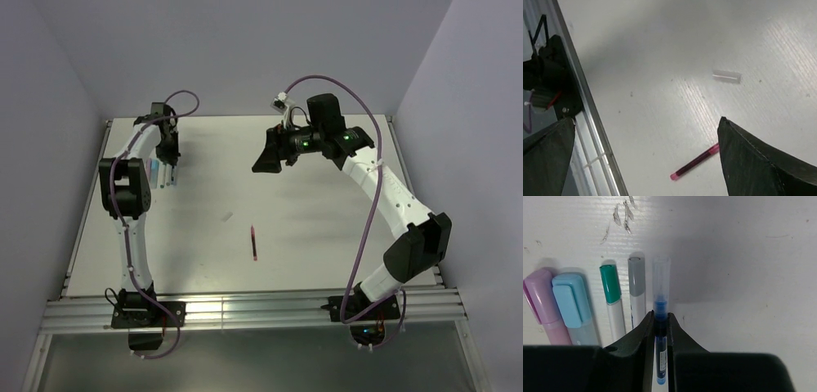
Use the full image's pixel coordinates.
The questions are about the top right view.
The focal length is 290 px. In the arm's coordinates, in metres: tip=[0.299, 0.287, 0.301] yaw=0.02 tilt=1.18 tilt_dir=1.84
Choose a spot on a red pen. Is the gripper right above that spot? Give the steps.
Red pen: pixel (695, 163)
Where the gripper would land: (763, 146)
Gap right in the image ≈ -0.100 m
Gap up in the image ≈ -0.024 m
Image right, in the arm's axes = (cos(yaw), sin(yaw)) = (cos(0.02), sin(0.02)) = (1.000, 0.020)
Image up, in the arm's axes = (-sin(yaw), cos(yaw)) = (-0.020, 1.000)
Move = gap right × image right + gap up × image up = -0.100 × (1.000, 0.020) + (-0.024) × (-0.020, 1.000) = (-0.100, -0.026) m
Target = tip + move = (0.299, 0.287) + (-0.100, -0.026) = (0.199, 0.261) m
Length of the move = √((-0.100)² + (-0.026)²) = 0.103 m
Lined up (within 0.02 m)? 0.103 ≥ 0.02, so no
